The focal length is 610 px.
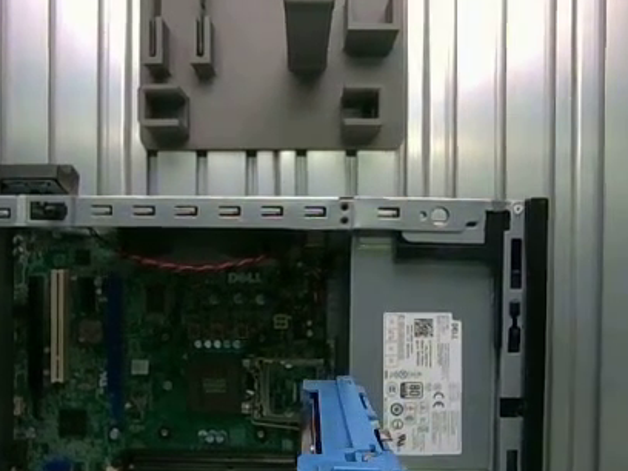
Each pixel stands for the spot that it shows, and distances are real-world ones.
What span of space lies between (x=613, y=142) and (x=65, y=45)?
0.444 m

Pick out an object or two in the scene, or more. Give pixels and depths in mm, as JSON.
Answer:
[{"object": "motherboard", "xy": [188, 379], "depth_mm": 461}]

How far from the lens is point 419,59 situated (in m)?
0.494

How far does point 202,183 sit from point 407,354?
23.7 cm

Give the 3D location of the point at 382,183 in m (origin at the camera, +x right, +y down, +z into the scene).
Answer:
(0.054, -0.040, 0.487)

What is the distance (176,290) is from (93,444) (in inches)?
5.37

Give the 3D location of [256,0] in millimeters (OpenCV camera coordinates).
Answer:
(-45, -182, 485)

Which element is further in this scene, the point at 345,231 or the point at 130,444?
the point at 130,444

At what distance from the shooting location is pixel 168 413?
461 millimetres

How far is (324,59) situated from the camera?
0.465 meters

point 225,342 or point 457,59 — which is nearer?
point 225,342

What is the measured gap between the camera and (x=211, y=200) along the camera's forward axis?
313 millimetres

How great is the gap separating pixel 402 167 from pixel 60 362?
30.4 cm

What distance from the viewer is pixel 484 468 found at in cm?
32.2

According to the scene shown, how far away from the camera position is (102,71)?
49.0 cm

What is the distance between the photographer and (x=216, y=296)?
46.5cm

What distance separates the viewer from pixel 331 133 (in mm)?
484

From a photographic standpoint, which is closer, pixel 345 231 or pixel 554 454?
pixel 345 231
